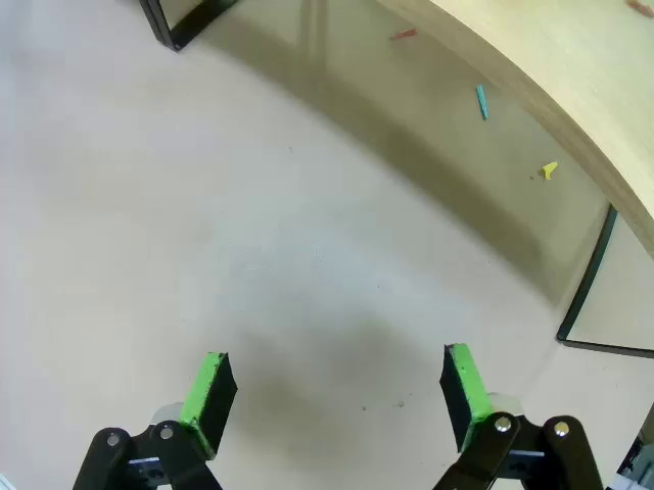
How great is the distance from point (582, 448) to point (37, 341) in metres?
0.33

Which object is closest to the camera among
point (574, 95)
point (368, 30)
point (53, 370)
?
point (574, 95)

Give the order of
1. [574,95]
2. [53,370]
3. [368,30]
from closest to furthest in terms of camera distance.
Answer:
[574,95] < [53,370] < [368,30]

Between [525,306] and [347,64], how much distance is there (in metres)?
0.24

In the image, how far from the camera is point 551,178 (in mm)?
283

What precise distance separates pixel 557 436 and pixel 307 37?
0.31m

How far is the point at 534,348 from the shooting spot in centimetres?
26.4

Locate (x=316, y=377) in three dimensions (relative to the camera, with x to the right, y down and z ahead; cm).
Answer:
(-0.8, 8.5, 24.3)

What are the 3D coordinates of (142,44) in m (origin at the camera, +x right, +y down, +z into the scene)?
(-0.158, -0.177, 0.252)

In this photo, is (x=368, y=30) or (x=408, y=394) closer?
(x=408, y=394)

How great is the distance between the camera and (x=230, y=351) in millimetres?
238

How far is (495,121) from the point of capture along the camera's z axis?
281 millimetres

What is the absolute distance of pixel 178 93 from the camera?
25.1 centimetres

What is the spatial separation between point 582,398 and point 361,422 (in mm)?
214

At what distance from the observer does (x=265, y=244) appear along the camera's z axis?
248 mm

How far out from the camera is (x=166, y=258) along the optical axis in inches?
9.40

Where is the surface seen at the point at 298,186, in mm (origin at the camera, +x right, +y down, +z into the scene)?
(-20, -46, 255)

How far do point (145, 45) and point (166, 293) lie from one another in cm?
20.9

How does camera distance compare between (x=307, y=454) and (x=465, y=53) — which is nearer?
(x=465, y=53)

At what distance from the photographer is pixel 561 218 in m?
0.28

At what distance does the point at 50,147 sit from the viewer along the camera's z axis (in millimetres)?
234

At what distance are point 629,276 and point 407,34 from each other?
0.32m

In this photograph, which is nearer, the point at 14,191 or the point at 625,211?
the point at 625,211
